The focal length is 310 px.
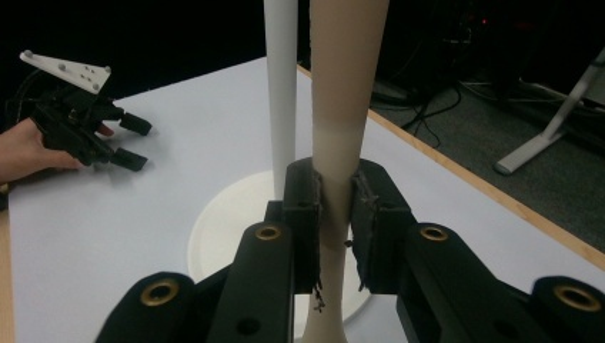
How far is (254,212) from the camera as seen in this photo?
367 mm

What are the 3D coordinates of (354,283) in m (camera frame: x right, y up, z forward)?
(0.052, -0.111, 0.305)

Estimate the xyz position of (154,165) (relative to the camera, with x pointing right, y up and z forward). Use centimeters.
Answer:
(-20.7, 0.9, 43.6)

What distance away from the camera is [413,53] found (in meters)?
1.601

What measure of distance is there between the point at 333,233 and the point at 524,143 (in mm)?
1699

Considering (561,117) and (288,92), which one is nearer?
(288,92)

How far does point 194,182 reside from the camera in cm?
41.3

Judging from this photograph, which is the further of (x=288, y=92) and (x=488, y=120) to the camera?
(x=488, y=120)

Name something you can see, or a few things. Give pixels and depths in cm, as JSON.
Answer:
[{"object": "spatula handle", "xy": [344, 107], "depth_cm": 7.7}]

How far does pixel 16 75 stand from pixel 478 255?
1377mm

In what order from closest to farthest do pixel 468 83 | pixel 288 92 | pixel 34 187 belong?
pixel 288 92 → pixel 34 187 → pixel 468 83

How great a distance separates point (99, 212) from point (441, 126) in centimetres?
152.5

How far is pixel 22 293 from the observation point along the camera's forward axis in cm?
30.4

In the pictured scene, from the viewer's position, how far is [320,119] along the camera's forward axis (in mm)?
82

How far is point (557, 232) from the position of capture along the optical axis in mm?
371

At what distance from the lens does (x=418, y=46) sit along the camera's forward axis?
1.552 m

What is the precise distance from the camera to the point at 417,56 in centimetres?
158.9

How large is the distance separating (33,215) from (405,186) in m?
0.464
